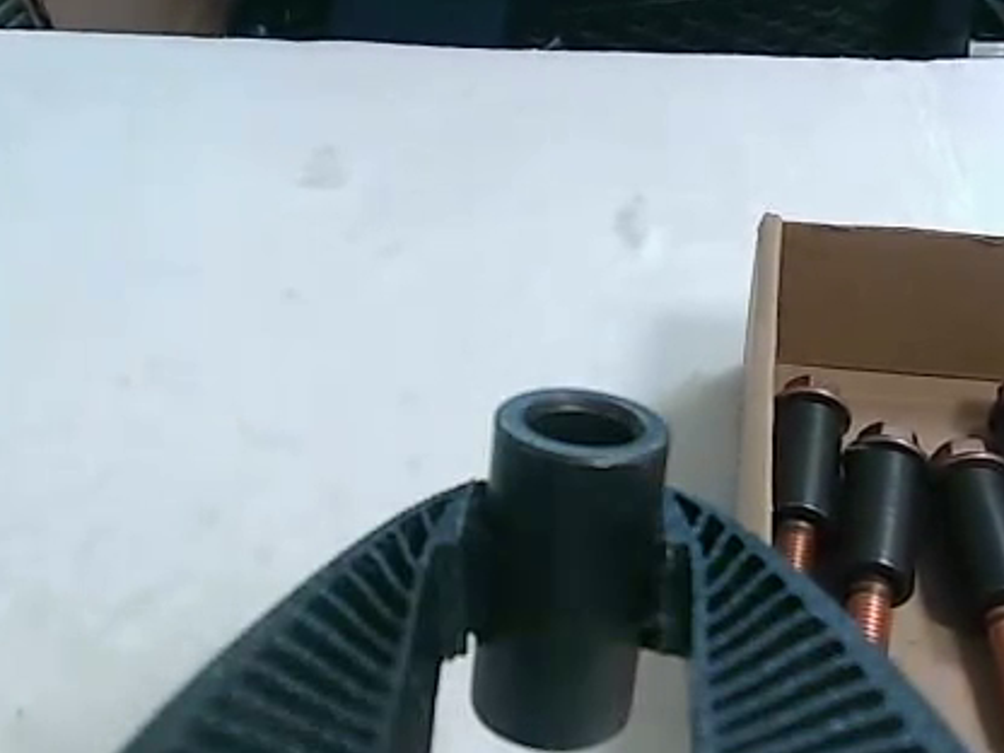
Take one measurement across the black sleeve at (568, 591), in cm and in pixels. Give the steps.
True size ≈ 4.4 cm
Edges: (562, 752), (576, 390)
Size in pixels = sqrt((576 - 562)^2 + (752 - 390)^2) = 362 px
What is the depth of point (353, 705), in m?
0.094
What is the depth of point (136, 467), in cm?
27.8
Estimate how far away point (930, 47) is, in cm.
69.2
